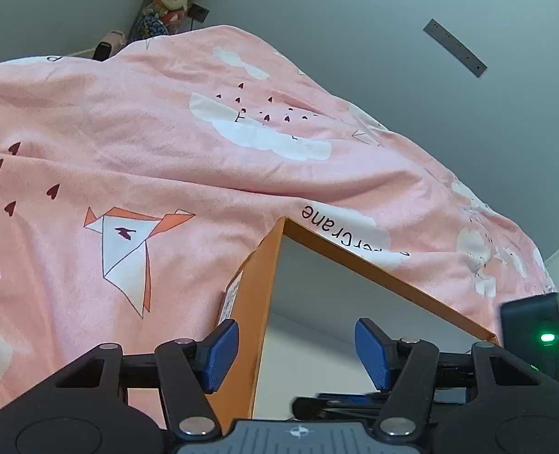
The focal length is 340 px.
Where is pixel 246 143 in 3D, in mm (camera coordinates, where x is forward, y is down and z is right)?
(429, -108, -42)

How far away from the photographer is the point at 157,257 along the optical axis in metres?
0.283

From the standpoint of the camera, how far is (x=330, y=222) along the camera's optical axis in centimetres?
44.3

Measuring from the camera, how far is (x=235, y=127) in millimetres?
449

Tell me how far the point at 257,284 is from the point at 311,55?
1809 millimetres

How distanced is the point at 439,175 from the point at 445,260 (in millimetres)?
599

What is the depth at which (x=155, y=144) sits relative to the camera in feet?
1.120

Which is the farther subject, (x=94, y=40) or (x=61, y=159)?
(x=94, y=40)

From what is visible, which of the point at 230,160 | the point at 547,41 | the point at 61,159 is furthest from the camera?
the point at 547,41

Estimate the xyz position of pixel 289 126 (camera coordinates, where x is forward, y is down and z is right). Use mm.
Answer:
(568, -172, 15)

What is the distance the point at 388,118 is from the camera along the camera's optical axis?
1839mm

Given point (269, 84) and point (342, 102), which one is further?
point (342, 102)

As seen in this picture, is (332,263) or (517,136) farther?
(517,136)

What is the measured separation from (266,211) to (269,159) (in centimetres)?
7.1

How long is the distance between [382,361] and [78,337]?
0.670ft

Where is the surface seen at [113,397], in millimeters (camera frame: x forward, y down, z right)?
(64, 38, -39)

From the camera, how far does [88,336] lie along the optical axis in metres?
0.205

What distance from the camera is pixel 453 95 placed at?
5.481 ft

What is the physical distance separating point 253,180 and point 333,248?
0.154 metres

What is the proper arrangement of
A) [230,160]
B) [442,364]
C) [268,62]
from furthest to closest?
[268,62] → [230,160] → [442,364]

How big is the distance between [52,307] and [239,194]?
233 millimetres

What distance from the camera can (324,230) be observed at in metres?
0.443

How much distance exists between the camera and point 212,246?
33.7 cm
